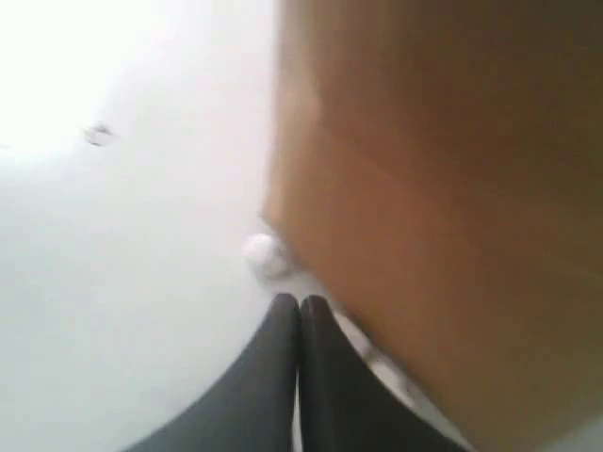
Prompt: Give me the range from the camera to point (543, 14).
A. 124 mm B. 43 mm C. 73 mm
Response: A

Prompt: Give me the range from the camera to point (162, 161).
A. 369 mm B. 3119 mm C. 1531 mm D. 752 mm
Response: A

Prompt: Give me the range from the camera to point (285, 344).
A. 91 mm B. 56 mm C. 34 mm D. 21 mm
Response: A

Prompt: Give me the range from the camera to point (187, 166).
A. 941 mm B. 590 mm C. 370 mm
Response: C

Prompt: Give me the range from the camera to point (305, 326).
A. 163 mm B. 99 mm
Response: B

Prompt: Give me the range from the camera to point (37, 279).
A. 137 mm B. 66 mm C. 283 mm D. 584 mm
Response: C

